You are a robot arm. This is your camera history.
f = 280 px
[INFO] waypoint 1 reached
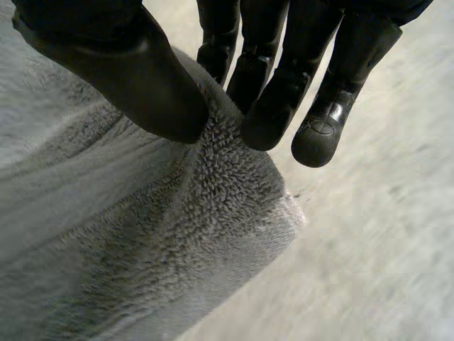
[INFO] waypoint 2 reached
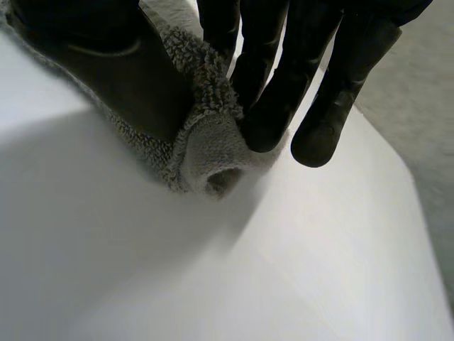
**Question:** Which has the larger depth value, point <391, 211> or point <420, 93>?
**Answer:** Point <420, 93>

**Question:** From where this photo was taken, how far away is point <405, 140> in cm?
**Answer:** 58.4 cm

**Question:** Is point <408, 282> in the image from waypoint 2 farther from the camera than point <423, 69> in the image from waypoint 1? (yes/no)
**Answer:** No

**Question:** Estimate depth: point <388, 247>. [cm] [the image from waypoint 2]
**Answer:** 28.0 cm

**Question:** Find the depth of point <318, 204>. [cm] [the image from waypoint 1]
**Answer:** 50.4 cm

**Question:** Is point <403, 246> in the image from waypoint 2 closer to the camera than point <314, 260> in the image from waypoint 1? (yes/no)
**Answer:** Yes

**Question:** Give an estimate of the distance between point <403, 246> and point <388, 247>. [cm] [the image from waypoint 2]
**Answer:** 4.8 cm

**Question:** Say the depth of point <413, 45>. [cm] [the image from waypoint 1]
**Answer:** 57.4 cm

